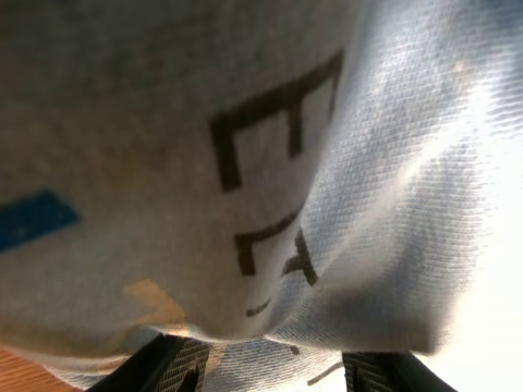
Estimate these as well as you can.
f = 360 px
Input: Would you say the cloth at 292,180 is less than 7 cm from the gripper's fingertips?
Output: yes
